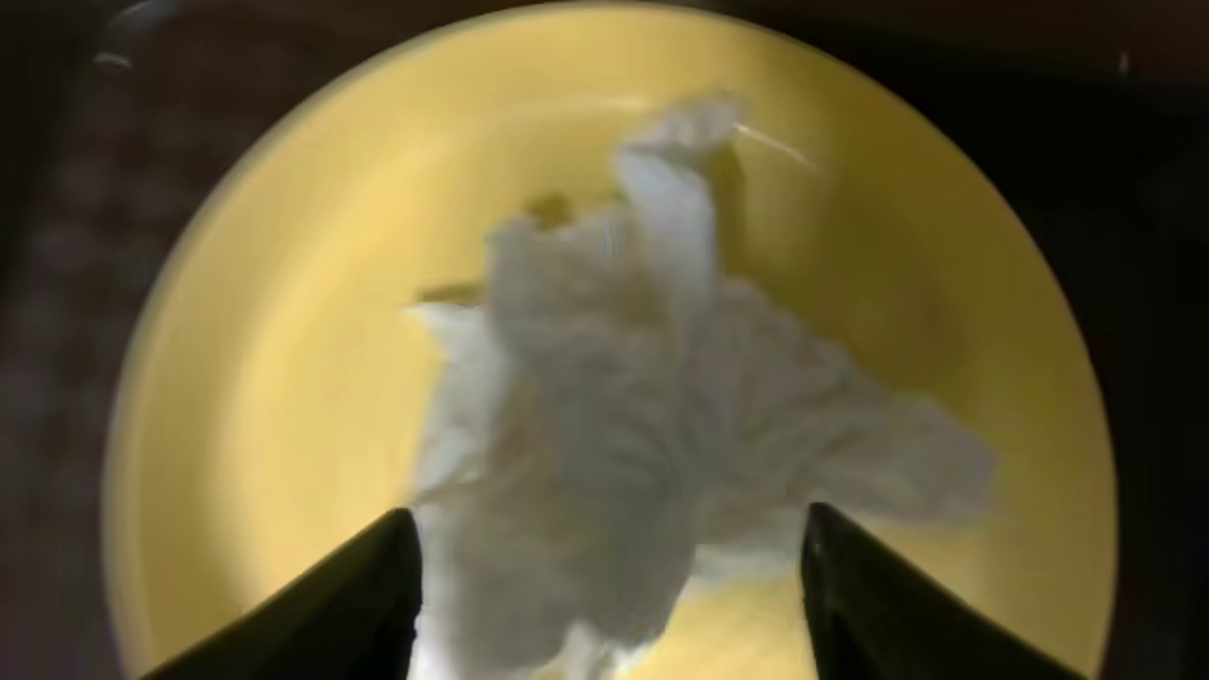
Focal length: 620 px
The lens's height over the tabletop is 5.4 in.
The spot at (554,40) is 0.8 in above the tabletop.
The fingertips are 1.6 in off the tabletop.
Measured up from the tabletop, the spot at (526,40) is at 0.8 in.
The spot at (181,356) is 0.6 in above the tabletop.
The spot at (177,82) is 0.0 in above the tabletop.
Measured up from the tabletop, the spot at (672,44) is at 0.7 in.
